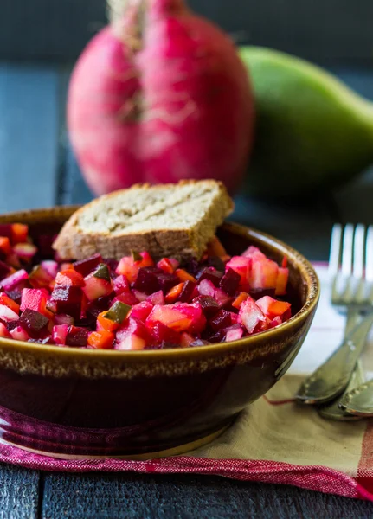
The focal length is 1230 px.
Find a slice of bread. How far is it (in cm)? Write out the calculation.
Pixel: (148, 221)
Endpoints: (56, 239), (233, 206)
Span in the image = sqrt((233 - 56)^2 + (239 - 206)^2) = 180 px
Physical span ≈ 8.2 cm
Distance = focal length * physical span / span in the image = 1230 * 8.2 / 180 = 56.0 cm
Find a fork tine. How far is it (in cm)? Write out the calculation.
Pixel: (358, 251)
Endpoints: (357, 278), (360, 223)
Span in the image = sqrt((360 - 357)^2 + (278 - 223)^2) = 55 px
Physical span ≈ 2.9 cm
Distance = focal length * physical span / span in the image = 1230 * 2.9 / 55 = 64.9 cm
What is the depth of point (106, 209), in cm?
58.6
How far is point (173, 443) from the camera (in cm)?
48.4
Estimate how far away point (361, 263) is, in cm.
63.8
